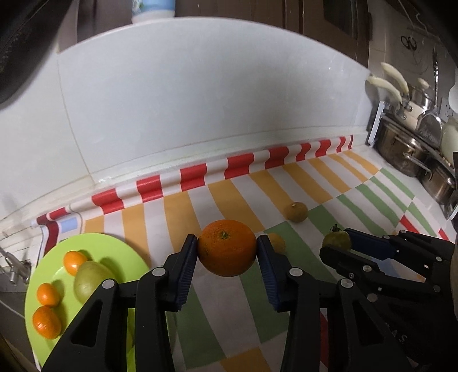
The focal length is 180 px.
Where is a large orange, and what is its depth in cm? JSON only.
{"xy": [227, 247], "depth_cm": 10.5}
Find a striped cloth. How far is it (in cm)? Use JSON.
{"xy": [323, 177], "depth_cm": 28.9}
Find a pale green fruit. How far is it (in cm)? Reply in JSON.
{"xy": [88, 279], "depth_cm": 10.5}
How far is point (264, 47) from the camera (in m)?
0.182
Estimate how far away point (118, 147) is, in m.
0.199
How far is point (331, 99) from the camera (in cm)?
28.9
